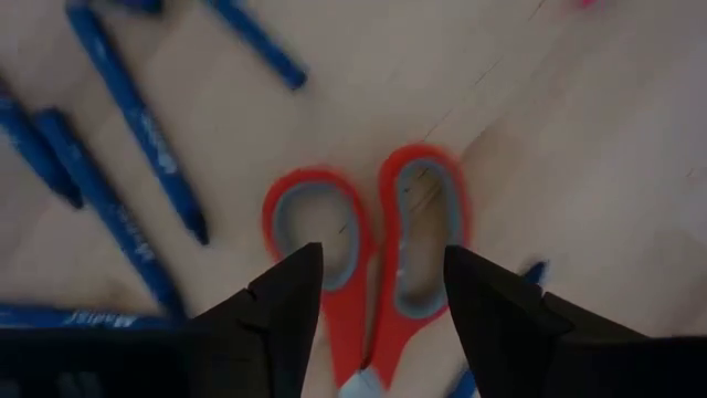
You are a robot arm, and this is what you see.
Prompt: Splitting the photo into two halves along a vertical line through the gripper, is the blue crayon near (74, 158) found in the left or right part?
1) left
2) right
Response: 1

Prompt: If a scanner bar swept this photo starting at its right side, which would it pass over sooner, the red-handled scissors or the blue crayon?
1) the blue crayon
2) the red-handled scissors
Response: 2

Prompt: If the items were listed from top to bottom as they appear in the image, would the blue crayon come after the red-handled scissors?
1) yes
2) no
Response: 2

